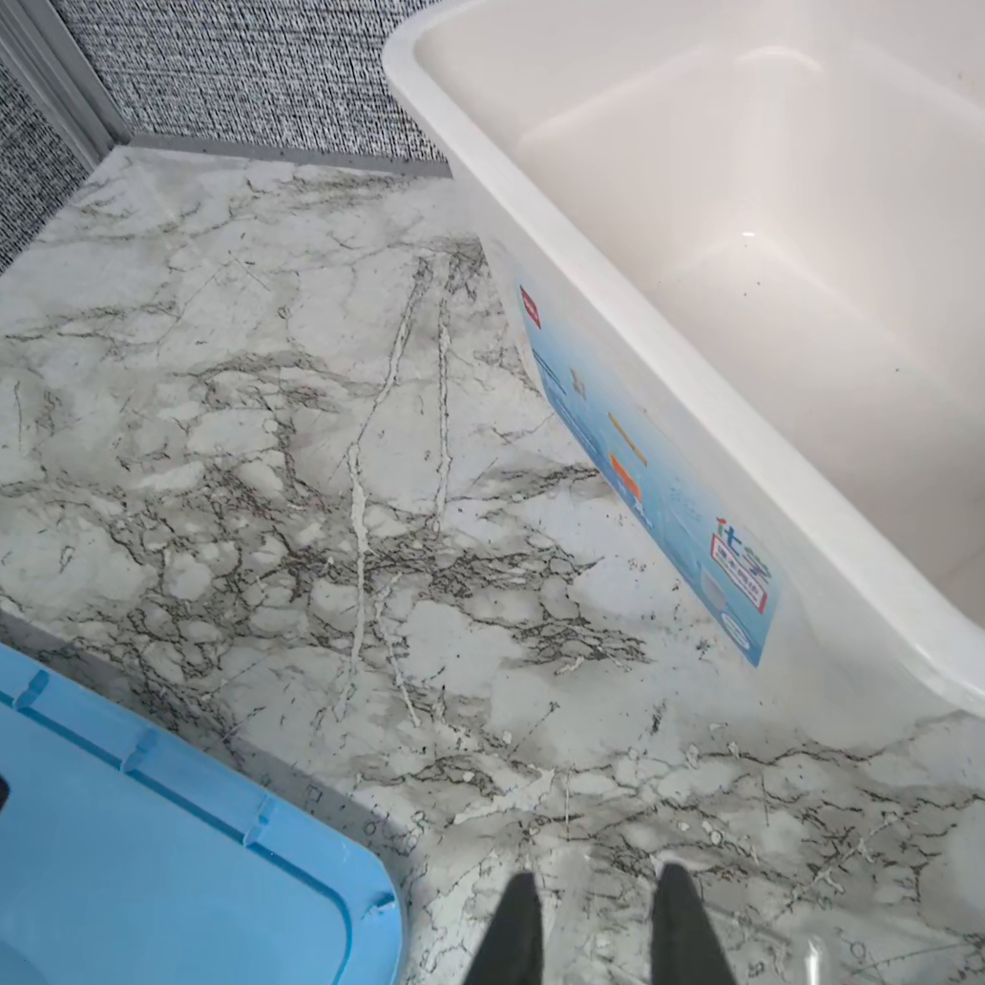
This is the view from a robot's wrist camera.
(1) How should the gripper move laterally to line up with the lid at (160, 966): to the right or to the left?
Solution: left
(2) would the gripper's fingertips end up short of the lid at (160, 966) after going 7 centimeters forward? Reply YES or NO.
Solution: YES
